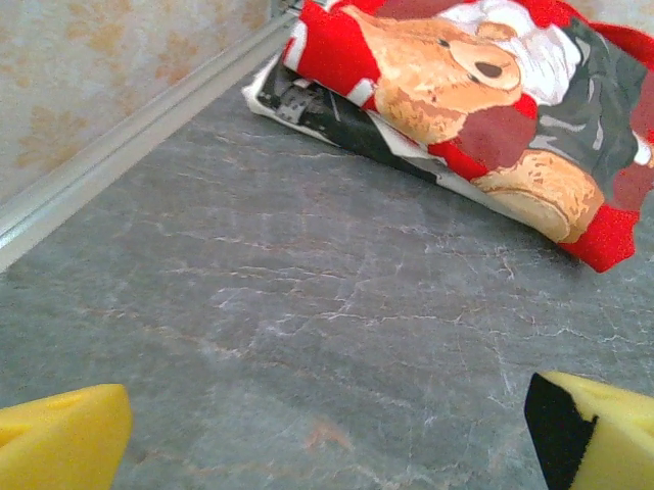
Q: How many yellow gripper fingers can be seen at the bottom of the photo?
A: Two yellow gripper fingers can be seen.
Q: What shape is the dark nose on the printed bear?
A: The bear's dark nose is oval.
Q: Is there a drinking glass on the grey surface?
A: No, there is no drinking glass on the grey surface.
Q: Which is closer to the end-of-arm tool, the spot at <123, 133> or the spot at <307, 102>?
A: spot at <307, 102>
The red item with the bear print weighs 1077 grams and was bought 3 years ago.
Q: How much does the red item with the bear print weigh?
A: 1077 grams
